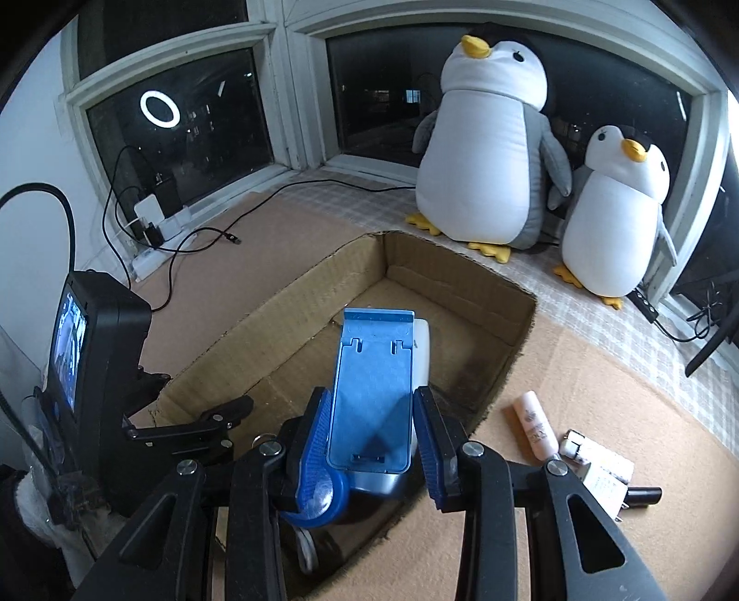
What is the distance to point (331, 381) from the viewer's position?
9.02 inches

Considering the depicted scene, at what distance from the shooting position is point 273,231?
401 mm

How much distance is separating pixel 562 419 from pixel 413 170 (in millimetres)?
462

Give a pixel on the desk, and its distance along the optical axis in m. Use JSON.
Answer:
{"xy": [601, 370], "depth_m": 0.212}

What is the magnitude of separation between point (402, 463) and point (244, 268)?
327mm

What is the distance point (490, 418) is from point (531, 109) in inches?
12.32

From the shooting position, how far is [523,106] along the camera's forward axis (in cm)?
20.5

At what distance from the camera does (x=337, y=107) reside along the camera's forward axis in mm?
486

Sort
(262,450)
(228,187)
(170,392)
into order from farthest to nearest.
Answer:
(228,187)
(170,392)
(262,450)

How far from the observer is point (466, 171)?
27.4 cm

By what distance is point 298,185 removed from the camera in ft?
1.71

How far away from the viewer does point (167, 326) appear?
0.29m

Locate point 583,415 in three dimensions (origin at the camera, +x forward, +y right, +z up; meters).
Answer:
(0.188, 0.185, -0.082)

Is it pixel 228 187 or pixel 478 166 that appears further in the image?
pixel 228 187

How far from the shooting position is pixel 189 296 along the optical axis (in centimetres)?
32.3

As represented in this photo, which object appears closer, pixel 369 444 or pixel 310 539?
pixel 369 444

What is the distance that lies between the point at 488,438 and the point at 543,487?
144mm

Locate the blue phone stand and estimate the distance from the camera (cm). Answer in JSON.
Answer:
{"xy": [374, 384], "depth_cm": 12.4}

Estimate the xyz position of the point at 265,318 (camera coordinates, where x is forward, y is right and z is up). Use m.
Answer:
(0.214, -0.083, 0.002)
